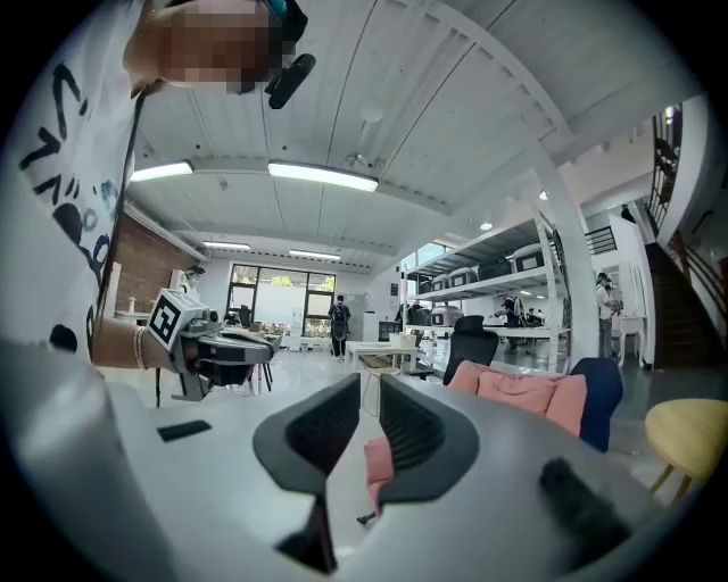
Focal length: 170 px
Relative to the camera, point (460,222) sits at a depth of 2.43 m.
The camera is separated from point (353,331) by 5.44 m.
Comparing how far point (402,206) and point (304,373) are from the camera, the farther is point (304,373).
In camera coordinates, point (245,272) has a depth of 4.88 m.
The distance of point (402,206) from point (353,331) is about 4.04 m.
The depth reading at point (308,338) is 5.04 m.
